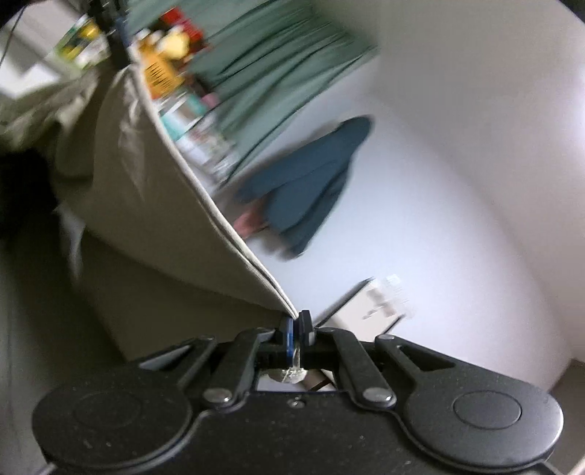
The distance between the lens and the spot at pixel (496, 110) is 1.1 m.
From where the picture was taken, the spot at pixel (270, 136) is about 1.5 m away.
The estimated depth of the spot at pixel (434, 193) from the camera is 1.8 m.
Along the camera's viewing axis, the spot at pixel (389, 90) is 1.7 m out.
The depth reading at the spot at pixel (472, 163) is 1.6 m.
